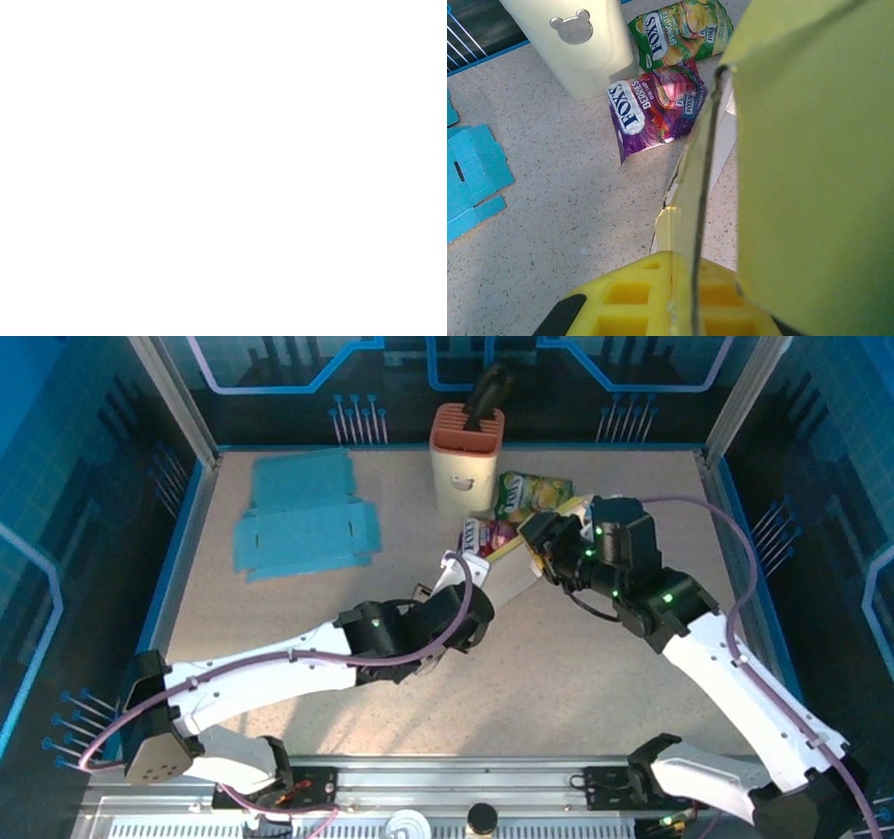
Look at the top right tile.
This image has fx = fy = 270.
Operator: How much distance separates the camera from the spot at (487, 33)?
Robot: It's roughly 50.1 centimeters from the lens.
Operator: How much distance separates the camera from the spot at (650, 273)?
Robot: It's roughly 7.4 centimeters from the lens.
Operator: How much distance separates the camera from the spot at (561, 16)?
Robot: It's roughly 30.6 centimeters from the lens.
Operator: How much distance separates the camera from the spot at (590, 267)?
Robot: It's roughly 31.4 centimeters from the lens.
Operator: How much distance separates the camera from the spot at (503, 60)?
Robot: It's roughly 49.9 centimeters from the lens.
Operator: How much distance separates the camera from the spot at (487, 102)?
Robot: It's roughly 45.6 centimeters from the lens.
